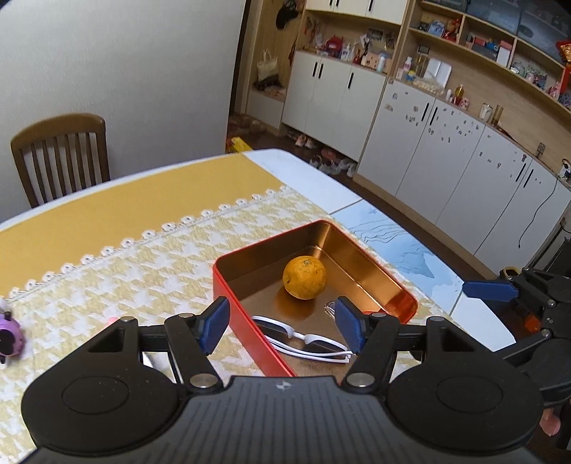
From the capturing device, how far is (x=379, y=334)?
8.6 centimetres

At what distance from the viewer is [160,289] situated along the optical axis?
31.0 cm

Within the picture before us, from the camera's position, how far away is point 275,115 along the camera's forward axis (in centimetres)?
267.2

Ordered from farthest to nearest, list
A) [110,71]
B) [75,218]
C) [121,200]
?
1. [110,71]
2. [121,200]
3. [75,218]

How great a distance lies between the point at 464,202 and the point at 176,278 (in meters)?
1.960

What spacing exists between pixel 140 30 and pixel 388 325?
3.995 ft

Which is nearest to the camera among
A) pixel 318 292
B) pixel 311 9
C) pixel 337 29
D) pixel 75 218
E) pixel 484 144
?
pixel 318 292

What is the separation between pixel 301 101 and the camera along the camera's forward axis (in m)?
2.354

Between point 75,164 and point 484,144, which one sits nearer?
point 75,164

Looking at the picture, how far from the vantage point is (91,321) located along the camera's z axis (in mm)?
250

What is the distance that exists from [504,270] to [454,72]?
1.530 m

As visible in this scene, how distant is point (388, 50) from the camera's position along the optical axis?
5.847 ft

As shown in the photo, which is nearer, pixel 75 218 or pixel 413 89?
pixel 75 218

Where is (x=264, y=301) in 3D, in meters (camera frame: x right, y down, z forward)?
(-0.023, 0.080, 0.328)

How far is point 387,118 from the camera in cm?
181.7

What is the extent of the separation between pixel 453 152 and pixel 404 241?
5.078ft

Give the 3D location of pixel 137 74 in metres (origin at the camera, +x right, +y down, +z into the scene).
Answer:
(-0.603, -0.676, 0.832)

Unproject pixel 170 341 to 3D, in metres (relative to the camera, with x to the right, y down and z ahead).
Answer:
(-0.037, 0.034, 0.078)

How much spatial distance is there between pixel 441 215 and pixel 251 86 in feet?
8.057

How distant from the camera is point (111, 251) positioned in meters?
0.333

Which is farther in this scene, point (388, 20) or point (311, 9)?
point (311, 9)

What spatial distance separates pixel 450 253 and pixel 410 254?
166.6cm

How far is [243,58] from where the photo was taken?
101.04 inches
